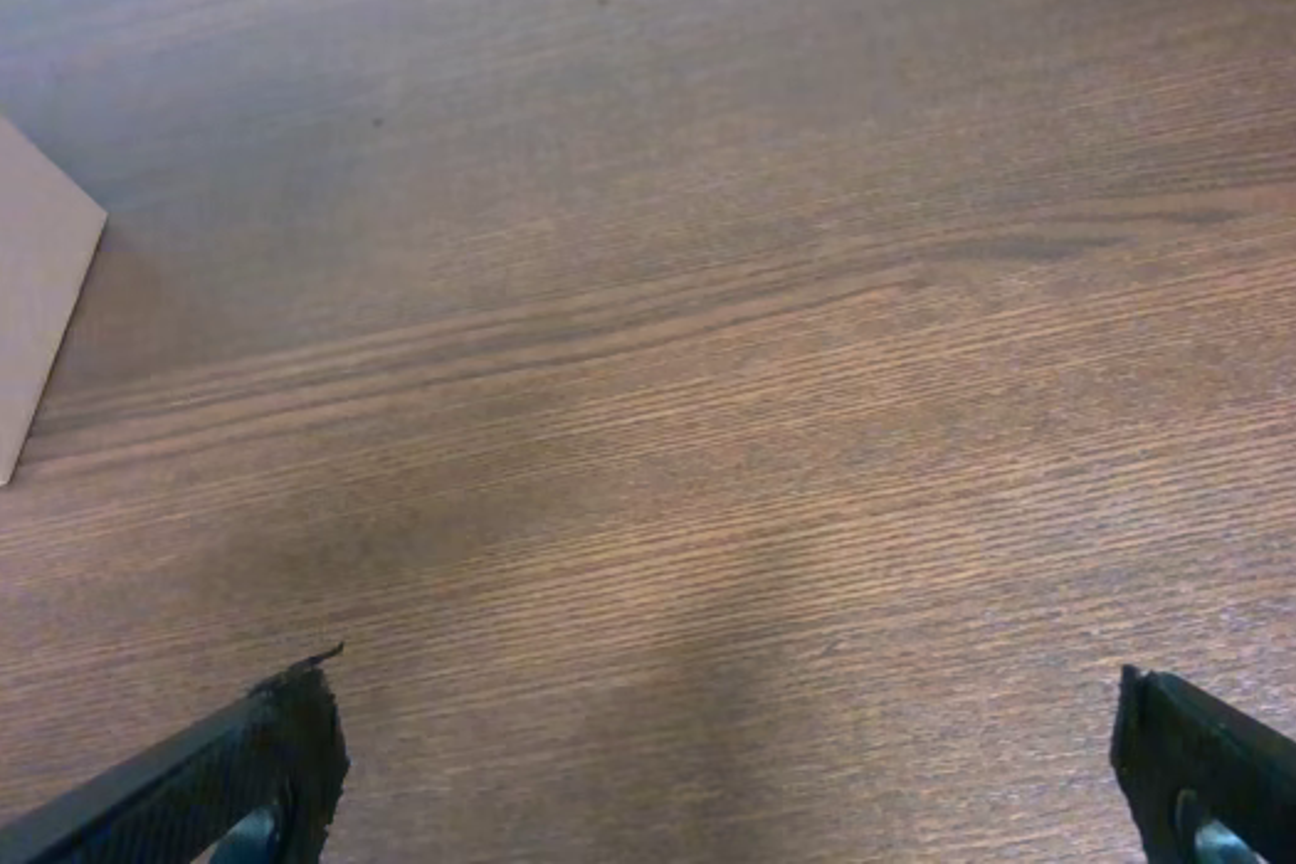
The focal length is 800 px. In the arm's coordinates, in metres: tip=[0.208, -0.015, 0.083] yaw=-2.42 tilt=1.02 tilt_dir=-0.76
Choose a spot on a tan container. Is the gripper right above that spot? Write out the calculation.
Tan container: at (28, 220)
Spot straight below the gripper: (799, 818)
Offset right in the image: about -0.273 m
Offset up in the image: about 0.196 m
Image right, in the arm's axes = (cos(yaw), sin(yaw)) = (cos(-2.42), sin(-2.42)) = (-0.751, -0.661)
Image up, in the arm's axes = (-sin(yaw), cos(yaw)) = (0.661, -0.751)
Move = offset right * image right + offset up * image up = -0.273 * (-0.751, -0.661) + 0.196 * (0.661, -0.751) = (0.335, 0.033) m
New position = tip + move = (0.208, -0.015) + (0.335, 0.033) = (0.543, 0.018) m
Distance to move = sqrt(0.335^2 + 0.033^2) = 0.337 m
Lined up (within 0.02 m)? 0.337 >= 0.02, so no
